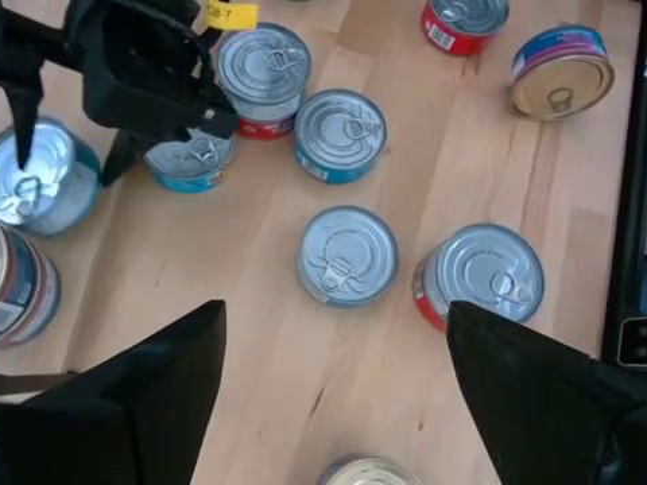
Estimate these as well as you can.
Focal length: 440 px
<question>Would cropping away the left half of this picture keep the red-sided can seen at (461,22) in view?</question>
<answer>yes</answer>
<question>If a sonar at the camera pinged, whose echo would come back last, the silver-lidded can seen at (38,200) or the red-sided can seen at (461,22)?</question>
<answer>the red-sided can</answer>
<question>A point further along the ray from the red-sided can seen at (461,22) past the silver-lidded can seen at (38,200) lies on which side of the silver-lidded can seen at (38,200), left or right?</question>
<answer>left</answer>
<question>After mirroring the image top-to-bottom, which would appear higher, the red-sided can seen at (461,22) or the silver-lidded can seen at (38,200)?</question>
<answer>the silver-lidded can</answer>
<question>Someone says the silver-lidded can seen at (38,200) is farther from the camera than the red-sided can seen at (461,22). Are they right?</question>
<answer>no</answer>
